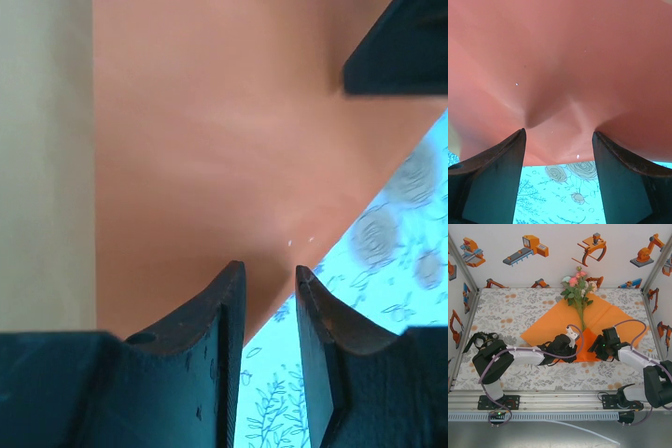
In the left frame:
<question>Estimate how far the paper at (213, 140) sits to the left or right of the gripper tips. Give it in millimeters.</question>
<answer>About 24 mm to the left.</answer>
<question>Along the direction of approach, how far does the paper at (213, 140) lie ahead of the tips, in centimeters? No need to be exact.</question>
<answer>The paper at (213, 140): 5 cm.</answer>
